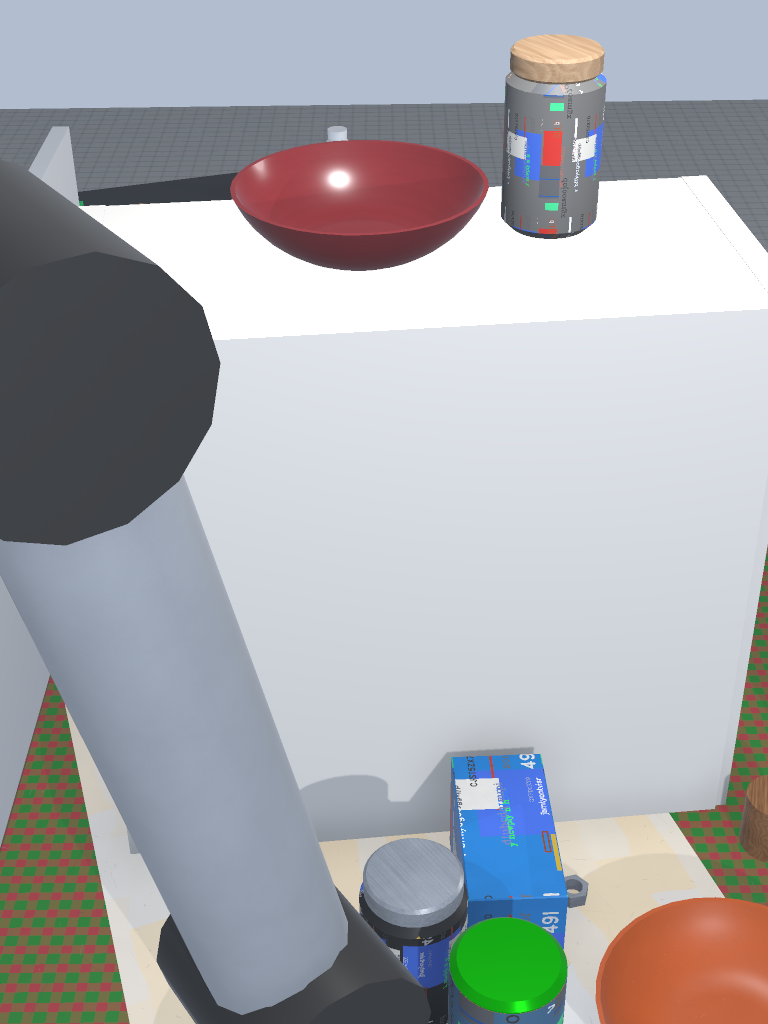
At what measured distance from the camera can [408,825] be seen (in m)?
1.05

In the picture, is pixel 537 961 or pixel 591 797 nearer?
pixel 537 961

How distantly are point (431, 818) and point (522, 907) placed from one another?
156mm

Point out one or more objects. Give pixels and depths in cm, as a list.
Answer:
- jar [417,910]: 85.6 cm
- box [507,840]: 94.3 cm

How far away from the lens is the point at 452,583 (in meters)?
0.94

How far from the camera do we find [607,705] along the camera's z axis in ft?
3.31

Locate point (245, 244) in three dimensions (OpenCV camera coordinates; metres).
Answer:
(-0.089, -0.171, 0.938)

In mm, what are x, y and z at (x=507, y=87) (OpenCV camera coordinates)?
(76, -261, 903)

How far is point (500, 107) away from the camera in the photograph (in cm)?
524.0

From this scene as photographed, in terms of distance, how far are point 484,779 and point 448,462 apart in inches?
9.28

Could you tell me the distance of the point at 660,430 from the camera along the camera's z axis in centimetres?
89.0

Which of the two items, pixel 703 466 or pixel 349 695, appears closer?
pixel 703 466

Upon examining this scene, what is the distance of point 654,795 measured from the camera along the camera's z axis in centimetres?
106.3

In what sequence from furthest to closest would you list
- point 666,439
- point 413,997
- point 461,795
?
point 461,795 > point 666,439 > point 413,997

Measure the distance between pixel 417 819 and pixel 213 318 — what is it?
40.9 centimetres

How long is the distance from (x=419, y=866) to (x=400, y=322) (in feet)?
1.07

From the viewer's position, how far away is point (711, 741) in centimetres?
103.9

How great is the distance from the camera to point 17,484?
48.9 cm
